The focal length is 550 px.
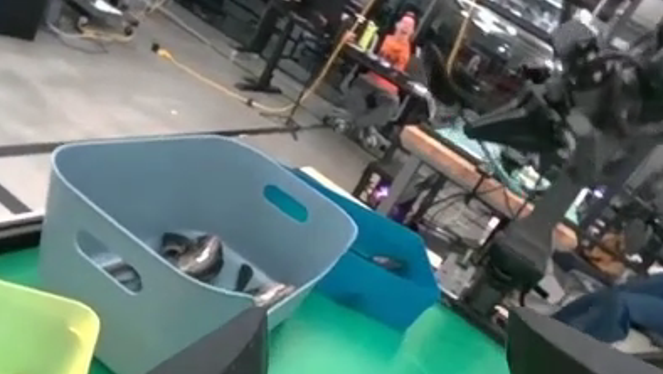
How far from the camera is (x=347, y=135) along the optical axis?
4.675 metres

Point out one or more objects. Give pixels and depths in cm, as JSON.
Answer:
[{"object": "blue bin", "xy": [376, 273], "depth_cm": 62.7}, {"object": "grey bin", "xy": [190, 258], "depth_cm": 52.7}]

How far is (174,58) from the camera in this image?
4.245 m

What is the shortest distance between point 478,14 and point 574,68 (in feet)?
14.943

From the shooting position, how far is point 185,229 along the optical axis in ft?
1.922

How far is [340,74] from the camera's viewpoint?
178.62 inches

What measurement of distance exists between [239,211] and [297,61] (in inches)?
181.63

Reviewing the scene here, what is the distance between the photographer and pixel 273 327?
19.42 inches

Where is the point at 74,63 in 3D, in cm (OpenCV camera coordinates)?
(-146.4, -69.9, 318.9)

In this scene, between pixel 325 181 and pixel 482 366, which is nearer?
pixel 482 366

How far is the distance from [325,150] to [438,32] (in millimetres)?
1633

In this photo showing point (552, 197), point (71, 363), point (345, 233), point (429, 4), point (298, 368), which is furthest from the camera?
point (429, 4)

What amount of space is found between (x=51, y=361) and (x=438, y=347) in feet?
1.507

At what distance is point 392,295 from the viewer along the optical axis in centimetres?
63.7

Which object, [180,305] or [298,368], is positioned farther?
[298,368]

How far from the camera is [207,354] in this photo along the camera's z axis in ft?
0.265

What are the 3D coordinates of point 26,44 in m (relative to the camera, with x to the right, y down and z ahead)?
(-1.671, -0.771, 3.064)

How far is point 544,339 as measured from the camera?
87 millimetres
